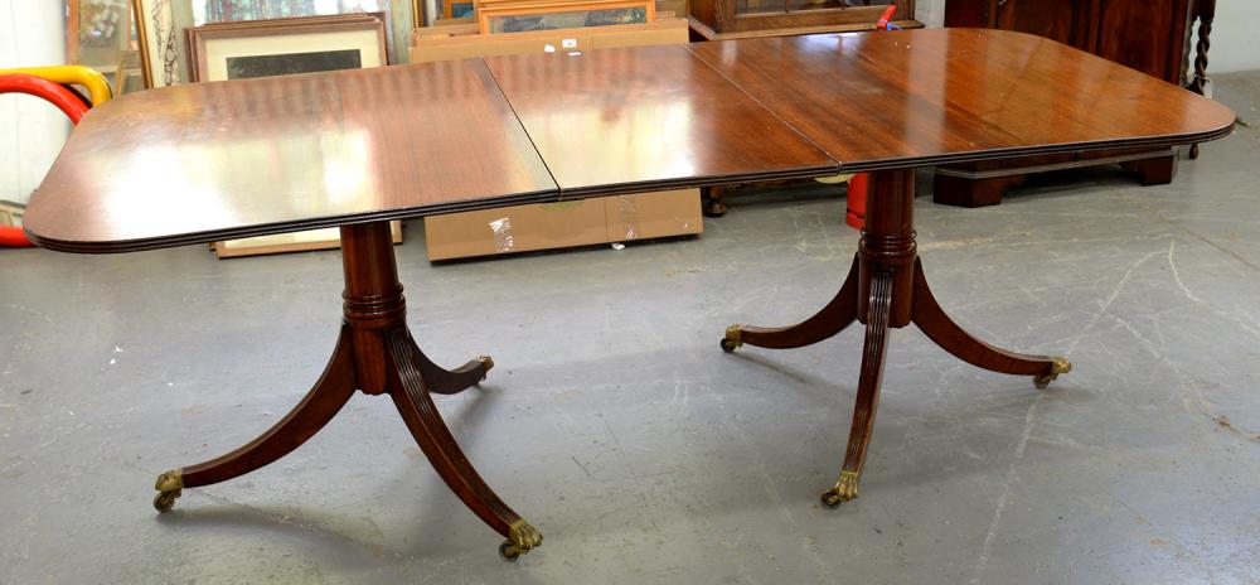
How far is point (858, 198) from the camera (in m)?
3.87
